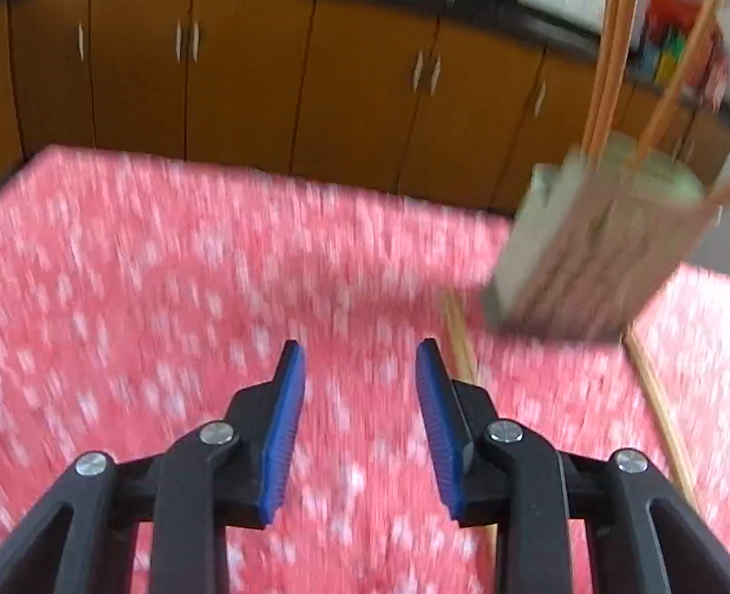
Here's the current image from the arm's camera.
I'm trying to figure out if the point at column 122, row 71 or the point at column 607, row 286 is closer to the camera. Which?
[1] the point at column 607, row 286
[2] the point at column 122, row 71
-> 1
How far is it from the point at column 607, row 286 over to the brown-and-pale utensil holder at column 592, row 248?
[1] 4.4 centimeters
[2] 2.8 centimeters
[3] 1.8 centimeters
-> 1
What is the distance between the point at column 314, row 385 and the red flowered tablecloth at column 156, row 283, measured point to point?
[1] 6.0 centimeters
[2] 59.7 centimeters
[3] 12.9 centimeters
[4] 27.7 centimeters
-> 3
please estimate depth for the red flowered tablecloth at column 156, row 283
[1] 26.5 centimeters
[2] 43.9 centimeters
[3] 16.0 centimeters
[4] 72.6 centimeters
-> 1
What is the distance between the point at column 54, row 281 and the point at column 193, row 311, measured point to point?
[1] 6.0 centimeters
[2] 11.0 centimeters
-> 2
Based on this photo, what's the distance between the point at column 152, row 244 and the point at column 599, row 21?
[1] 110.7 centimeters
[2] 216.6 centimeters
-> 2
